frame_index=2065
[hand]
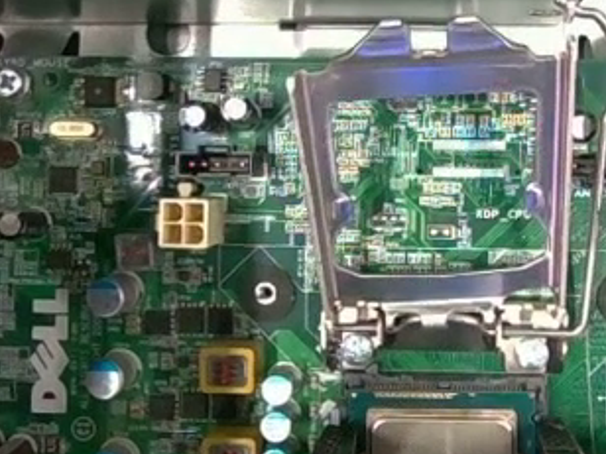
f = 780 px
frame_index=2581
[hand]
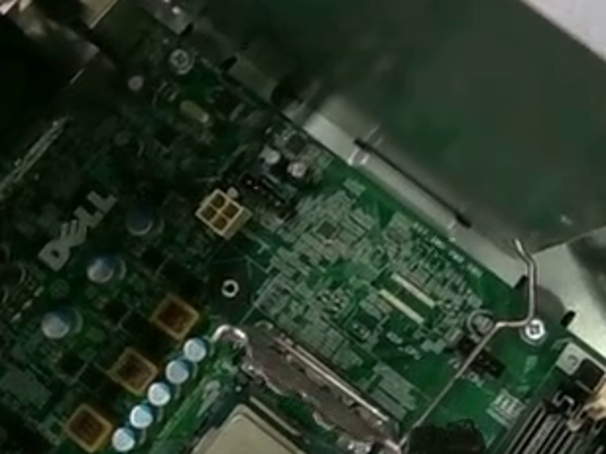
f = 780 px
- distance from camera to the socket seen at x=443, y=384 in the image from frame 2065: 16.0 cm.
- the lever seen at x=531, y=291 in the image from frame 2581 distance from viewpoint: 22.5 cm.
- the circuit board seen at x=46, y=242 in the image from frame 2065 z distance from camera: 17.5 cm.
